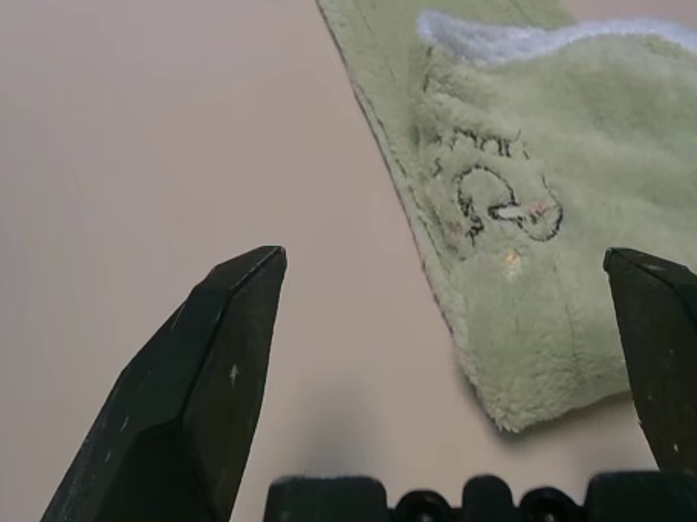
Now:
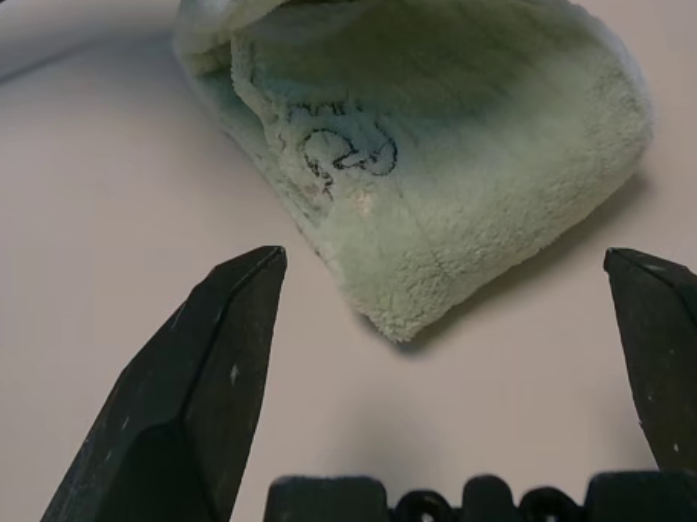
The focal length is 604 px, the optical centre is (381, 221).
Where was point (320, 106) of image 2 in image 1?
[486, 139]
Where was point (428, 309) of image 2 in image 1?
[548, 403]
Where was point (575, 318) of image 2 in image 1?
out of view
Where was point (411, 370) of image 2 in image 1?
[509, 462]
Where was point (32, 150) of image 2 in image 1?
[170, 88]
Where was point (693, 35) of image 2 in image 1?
out of view
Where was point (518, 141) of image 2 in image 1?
out of view
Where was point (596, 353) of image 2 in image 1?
out of view
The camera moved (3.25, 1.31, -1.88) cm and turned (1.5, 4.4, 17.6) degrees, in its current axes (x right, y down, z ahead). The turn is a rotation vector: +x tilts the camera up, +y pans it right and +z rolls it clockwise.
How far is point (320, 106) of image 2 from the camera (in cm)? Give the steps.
Match in image 1: (486, 139)
Lens distortion: small
With the camera's turn undone = (486, 139) rotated by (-1.5, -4.4, -17.6) degrees = (412, 135)
Parallax in x = 412 - 320 = 92 px
Pixels from centre = 412 - 381 = 31 px
Depth = (focal length * move right - pixels from centre * move ahead) / parallax = (604 * 3.25 - 31 * (-1.88)) / 92 = (1963 - (-58.28)) / 92 = 2021.28 / 92 = 22.0 cm
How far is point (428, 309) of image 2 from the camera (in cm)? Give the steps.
Match in image 1: (548, 403)
Lens distortion: small
With the camera's turn undone = (548, 403) rotated by (-1.5, -4.4, -17.6) degrees = (549, 365)
Parallax in x = 549 - 428 = 121 px
Pixels from centre = 549 - 381 = 168 px
Depth = (focal length * move right - pixels from centre * move ahead) / parallax = (604 * 3.25 - 168 * (-1.88)) / 121 = (1963 - (-315.84)) / 121 = 2278.84 / 121 = 18.8 cm
